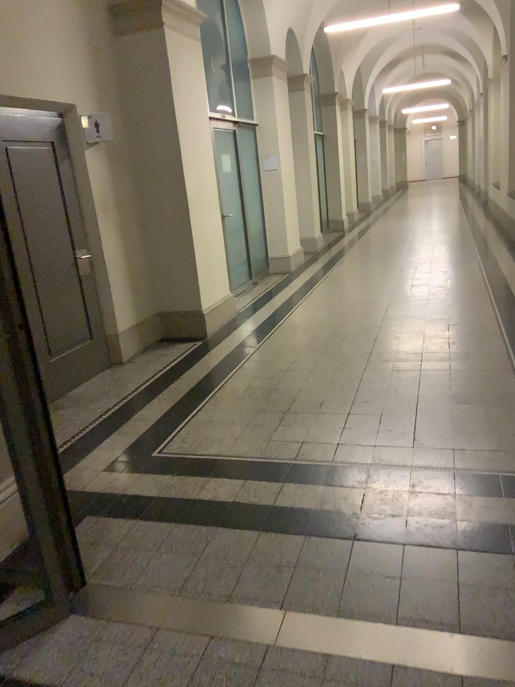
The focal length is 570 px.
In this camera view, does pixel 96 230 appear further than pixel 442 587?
Yes

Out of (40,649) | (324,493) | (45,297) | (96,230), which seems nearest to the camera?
(40,649)

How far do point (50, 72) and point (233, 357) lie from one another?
2.59 meters

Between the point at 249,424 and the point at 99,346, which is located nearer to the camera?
the point at 249,424

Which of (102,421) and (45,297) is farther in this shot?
(45,297)

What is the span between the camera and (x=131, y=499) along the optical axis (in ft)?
9.26

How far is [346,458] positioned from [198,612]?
123 cm

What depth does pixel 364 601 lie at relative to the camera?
2006mm

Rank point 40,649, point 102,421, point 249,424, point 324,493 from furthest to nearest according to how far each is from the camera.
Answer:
point 102,421 → point 249,424 → point 324,493 → point 40,649

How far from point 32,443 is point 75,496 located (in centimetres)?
103

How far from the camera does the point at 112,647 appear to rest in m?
1.94

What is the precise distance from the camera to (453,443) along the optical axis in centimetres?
304

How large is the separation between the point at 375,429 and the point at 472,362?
4.11ft

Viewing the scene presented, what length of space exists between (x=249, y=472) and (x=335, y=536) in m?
0.73

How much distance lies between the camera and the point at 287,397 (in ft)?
12.9

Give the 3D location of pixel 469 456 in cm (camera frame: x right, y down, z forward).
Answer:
(108, 61, 289)

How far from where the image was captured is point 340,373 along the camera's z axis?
4234 mm

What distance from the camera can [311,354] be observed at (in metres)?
4.72

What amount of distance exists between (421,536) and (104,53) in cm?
462

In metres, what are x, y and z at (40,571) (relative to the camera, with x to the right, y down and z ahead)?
(-0.84, 0.92, 2.22)

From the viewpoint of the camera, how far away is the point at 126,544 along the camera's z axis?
2471mm

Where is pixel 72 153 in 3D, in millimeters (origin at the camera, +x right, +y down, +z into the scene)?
(-1433, -1426, 4457)

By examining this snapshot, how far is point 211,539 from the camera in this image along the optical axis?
245 centimetres
